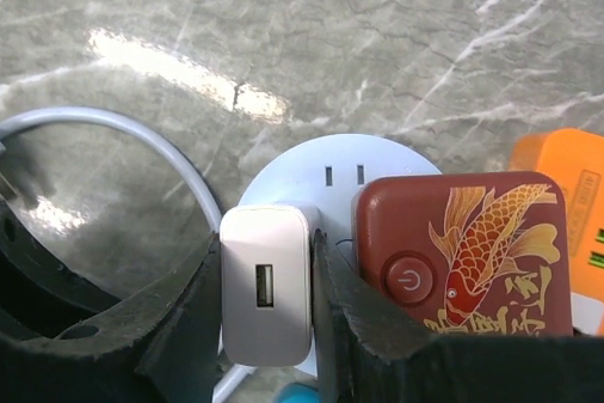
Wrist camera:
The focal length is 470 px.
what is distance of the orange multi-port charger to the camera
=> In camera coordinates, the orange multi-port charger has a depth of 17.1 centimeters.
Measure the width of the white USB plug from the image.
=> The physical width of the white USB plug comes out to 2.6 centimeters.
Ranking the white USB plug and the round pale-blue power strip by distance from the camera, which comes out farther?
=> Measured from the camera, the farther of the white USB plug and the round pale-blue power strip is the round pale-blue power strip.
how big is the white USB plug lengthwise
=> In real life, the white USB plug is about 4.8 centimeters long.
